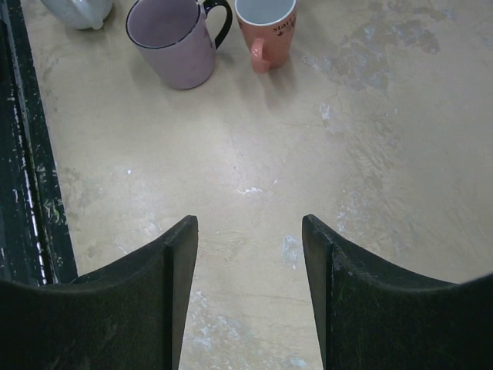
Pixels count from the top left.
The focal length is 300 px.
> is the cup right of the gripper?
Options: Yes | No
Yes
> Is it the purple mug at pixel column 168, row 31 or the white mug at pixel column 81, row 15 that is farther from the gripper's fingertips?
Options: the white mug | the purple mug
the white mug
